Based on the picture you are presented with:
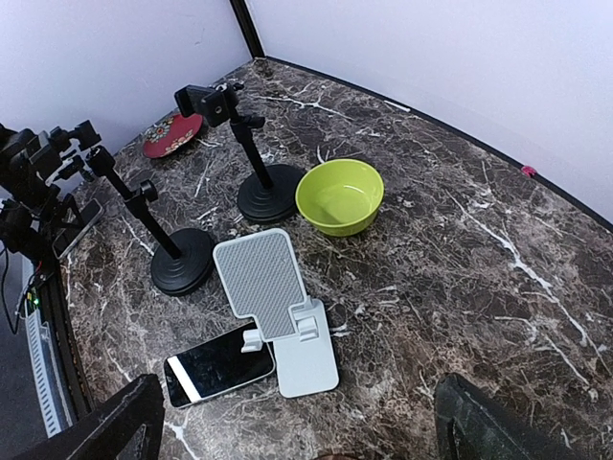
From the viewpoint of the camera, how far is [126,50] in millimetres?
660

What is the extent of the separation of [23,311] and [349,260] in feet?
2.194

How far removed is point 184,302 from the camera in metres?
0.437

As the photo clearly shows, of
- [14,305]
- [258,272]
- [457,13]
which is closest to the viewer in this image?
[258,272]

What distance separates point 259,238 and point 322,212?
0.203 meters

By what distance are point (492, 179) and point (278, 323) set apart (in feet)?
1.215

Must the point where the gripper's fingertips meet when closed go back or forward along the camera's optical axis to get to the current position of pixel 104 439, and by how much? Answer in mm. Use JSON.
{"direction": "back", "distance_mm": 34}

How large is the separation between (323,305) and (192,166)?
1.291ft

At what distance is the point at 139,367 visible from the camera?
1.287 feet

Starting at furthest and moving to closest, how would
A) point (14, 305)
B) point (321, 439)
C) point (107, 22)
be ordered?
point (107, 22) > point (14, 305) > point (321, 439)

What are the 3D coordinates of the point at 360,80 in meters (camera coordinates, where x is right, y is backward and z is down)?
(0.135, -0.642, -0.322)

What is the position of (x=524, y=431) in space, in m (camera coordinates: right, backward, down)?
(0.053, -0.054, 0.047)

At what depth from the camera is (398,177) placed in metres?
0.465

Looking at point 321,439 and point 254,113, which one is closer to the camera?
point 321,439

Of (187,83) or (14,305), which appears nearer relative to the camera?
(14,305)

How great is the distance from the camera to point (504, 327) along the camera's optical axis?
1.008 ft

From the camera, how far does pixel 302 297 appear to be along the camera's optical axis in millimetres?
268

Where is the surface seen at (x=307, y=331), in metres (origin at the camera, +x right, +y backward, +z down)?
(0.009, -0.271, 0.085)

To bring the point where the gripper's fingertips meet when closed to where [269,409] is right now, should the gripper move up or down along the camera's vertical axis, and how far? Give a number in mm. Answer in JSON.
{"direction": "down", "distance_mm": 145}

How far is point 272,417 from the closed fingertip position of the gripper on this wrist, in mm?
275

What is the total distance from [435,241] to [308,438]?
277mm

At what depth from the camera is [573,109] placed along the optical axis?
0.306 m

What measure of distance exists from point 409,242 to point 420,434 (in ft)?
0.757

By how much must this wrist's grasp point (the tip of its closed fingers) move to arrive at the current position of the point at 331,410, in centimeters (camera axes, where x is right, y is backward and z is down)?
(3.6, -21.7, 13.7)

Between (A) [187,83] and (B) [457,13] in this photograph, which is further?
(A) [187,83]

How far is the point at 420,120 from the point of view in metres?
0.527

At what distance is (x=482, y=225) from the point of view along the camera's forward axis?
1.265ft
